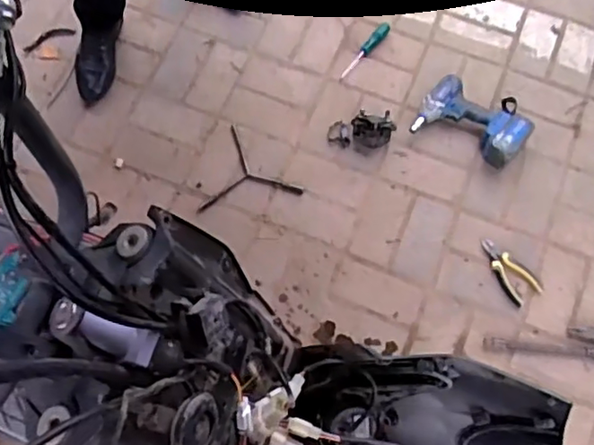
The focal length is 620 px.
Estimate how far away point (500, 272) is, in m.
1.396
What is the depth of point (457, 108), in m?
1.396
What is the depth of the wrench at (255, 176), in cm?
142.1
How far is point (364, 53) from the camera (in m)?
1.531
